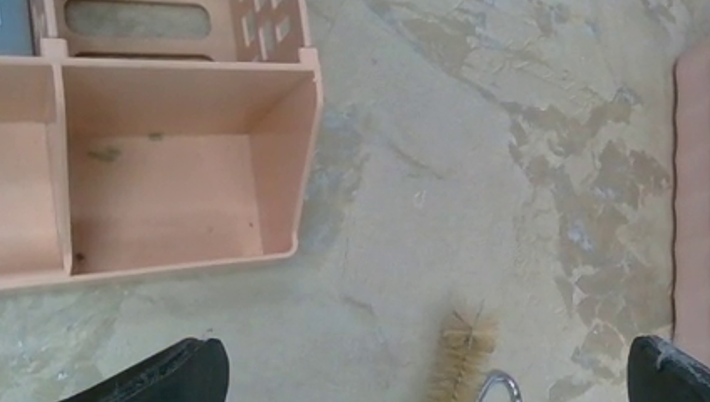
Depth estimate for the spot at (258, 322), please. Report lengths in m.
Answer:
0.327 m
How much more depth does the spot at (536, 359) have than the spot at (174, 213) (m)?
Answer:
0.060 m
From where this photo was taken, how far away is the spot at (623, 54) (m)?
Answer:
0.446 m
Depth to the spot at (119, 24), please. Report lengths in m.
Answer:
0.326 m
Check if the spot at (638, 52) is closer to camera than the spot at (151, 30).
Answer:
No
